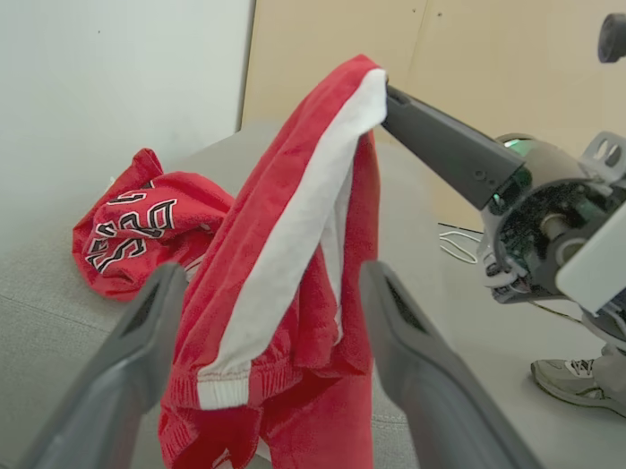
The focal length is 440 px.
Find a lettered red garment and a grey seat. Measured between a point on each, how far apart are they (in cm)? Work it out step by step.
Lettered red garment: pixel (150, 224), depth ~ 41.6 cm
Grey seat: pixel (35, 322), depth ~ 44.0 cm
Difference across the image ~ 15.9 cm
Depth difference = 44.0 - 41.6 = 2.4 cm
Total distance = sqrt(difference across the image**2 + depth difference**2) = sqrt(15.9**2 + 2.4**2) = 16.1 cm
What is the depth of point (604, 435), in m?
0.826
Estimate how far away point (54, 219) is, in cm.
88.5
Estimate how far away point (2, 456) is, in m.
0.503
